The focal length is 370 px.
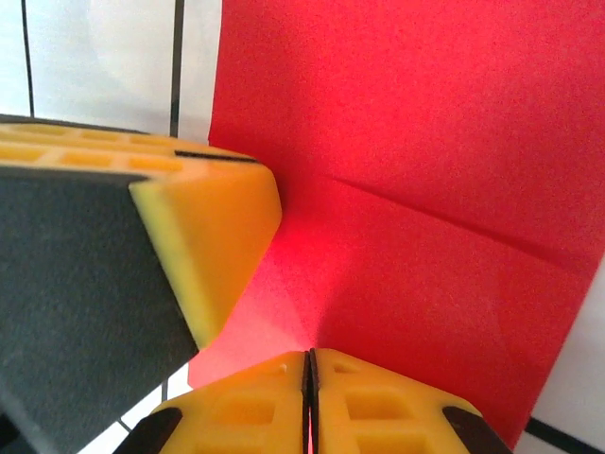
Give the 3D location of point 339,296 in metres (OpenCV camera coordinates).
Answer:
(0.009, 0.016, 0.093)

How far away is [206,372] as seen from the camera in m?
0.130

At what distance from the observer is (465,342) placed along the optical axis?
0.077m

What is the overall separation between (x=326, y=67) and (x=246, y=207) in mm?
36

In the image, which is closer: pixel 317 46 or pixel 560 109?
pixel 560 109

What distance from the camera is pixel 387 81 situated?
3.00 inches

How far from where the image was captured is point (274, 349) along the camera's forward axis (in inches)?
4.29

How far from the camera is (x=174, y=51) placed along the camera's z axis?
0.110 m

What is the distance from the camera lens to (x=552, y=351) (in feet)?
0.225

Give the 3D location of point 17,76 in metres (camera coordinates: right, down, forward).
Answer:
(-0.130, -0.071, 0.169)

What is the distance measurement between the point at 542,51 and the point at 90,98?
144 millimetres

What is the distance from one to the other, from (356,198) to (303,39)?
38 millimetres

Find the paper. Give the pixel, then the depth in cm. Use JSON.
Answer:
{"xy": [425, 142], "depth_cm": 7.4}

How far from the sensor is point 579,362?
0.219 ft

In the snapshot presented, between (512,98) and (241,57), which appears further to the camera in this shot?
(241,57)

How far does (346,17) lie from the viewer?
3.09 inches

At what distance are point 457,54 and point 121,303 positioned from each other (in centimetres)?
7.4

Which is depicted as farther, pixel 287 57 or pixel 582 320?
pixel 287 57
